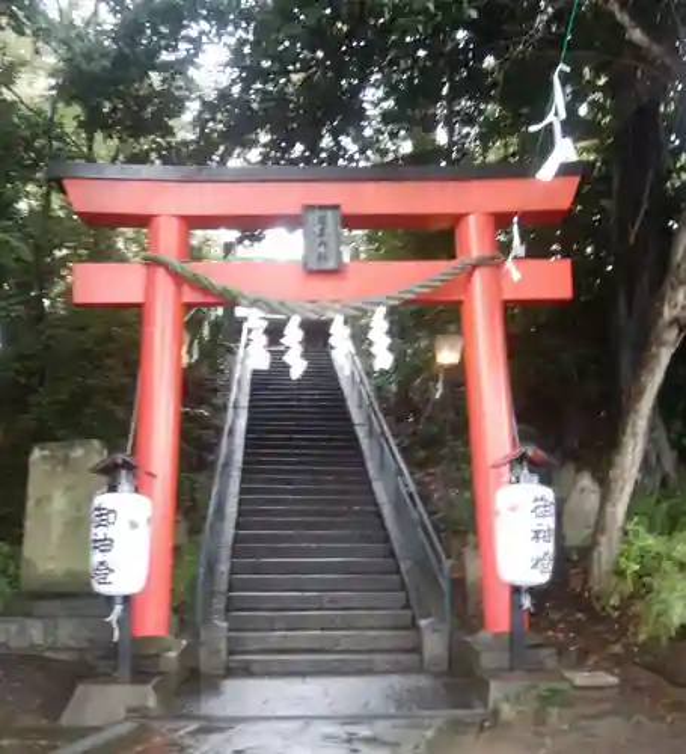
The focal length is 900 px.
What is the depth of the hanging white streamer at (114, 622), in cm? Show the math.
Edges: (120, 596), (113, 643)
Actual span ≈ 38.6 cm
Apparent span = √((120 - 113)² + (643 - 596)²) = 48 px
Depth = focal length · actual span / apparent span = 900 · 38.6 / 48 = 723.8 cm
